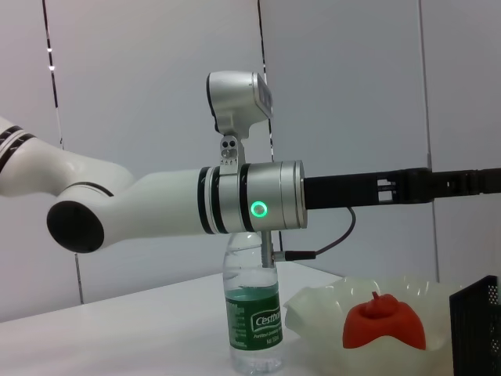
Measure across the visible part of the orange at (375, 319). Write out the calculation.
True size ≈ 7.6 cm
Edge pixels: (346, 319), (421, 321)
Size in the image = sqrt((421 - 346)^2 + (321 - 319)^2) = 75 px
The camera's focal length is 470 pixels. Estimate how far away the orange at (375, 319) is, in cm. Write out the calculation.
Distance from the camera = focal length * true size / size in the image = 470 * 7.6 / 75 = 47.6 cm
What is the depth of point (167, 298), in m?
0.834
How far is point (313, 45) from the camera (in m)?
0.856
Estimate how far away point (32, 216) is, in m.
0.840
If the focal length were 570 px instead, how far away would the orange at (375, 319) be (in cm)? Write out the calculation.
Distance from the camera = focal length * true size / size in the image = 570 * 7.6 / 75 = 57.8 cm
